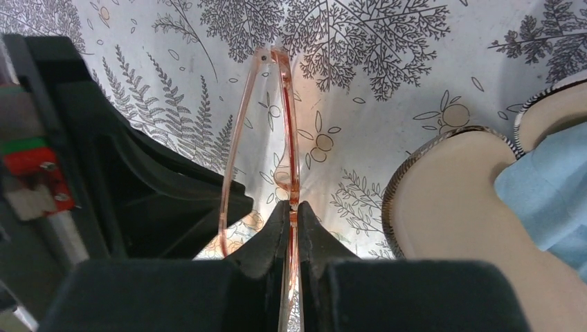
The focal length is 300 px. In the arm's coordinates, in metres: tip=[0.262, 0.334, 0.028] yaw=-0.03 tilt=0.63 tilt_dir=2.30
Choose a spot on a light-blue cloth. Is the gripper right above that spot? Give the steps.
Light-blue cloth: pixel (540, 186)
Where the gripper would land: (314, 186)
Offset right in the picture: about 0.096 m
Offset up in the picture: about 0.026 m
Picture right, in the arm's axes = (cos(yaw), sin(yaw)) = (cos(-0.03), sin(-0.03)) = (1.000, -0.030)
Picture up, in the arm's axes = (-sin(yaw), cos(yaw)) = (0.030, 1.000)
Move = offset right * picture right + offset up * picture up = 0.096 * (1.000, -0.030) + 0.026 * (0.030, 1.000) = (0.097, 0.023) m
Goal = tip + move = (0.262, 0.334) + (0.097, 0.023) = (0.359, 0.357) m
Length of the move = sqrt(0.097^2 + 0.023^2) = 0.100 m
Lined up (within 0.02 m)? 0.100 >= 0.02, so no
